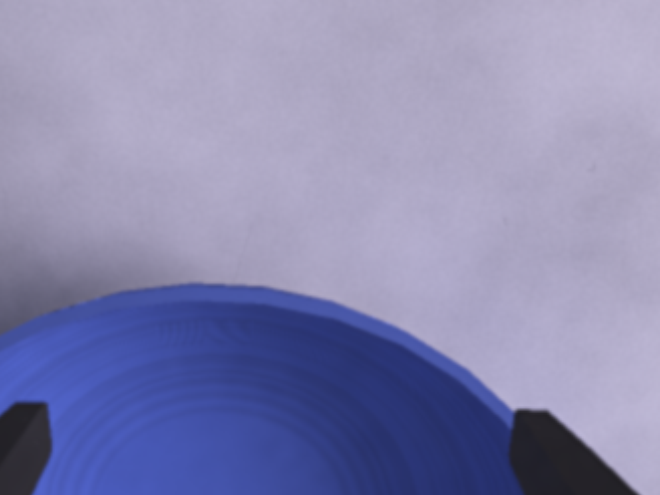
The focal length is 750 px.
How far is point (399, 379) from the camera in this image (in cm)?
18.6

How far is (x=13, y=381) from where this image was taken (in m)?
0.174

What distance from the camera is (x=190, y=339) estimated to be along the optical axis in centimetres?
18.5

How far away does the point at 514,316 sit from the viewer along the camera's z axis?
20.6 cm

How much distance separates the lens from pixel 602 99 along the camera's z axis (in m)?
0.190

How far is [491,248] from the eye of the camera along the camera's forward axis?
19.9 centimetres

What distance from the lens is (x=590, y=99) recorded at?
0.189 meters

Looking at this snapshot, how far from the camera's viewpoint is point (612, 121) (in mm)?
192
